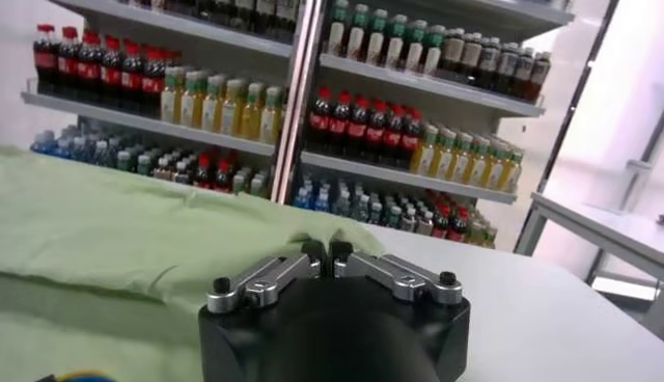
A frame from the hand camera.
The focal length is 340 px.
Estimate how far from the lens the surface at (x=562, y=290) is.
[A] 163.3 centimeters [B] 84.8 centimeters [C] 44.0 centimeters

[C]

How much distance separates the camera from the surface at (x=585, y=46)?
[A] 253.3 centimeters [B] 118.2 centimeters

[B]

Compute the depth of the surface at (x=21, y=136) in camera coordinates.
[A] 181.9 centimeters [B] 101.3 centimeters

[A]

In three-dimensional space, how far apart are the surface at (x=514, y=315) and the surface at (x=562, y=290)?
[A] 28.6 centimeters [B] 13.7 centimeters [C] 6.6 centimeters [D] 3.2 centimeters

[B]

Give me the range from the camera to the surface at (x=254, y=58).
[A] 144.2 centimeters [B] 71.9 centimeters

[A]

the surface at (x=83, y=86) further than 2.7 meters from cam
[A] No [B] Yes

[A]

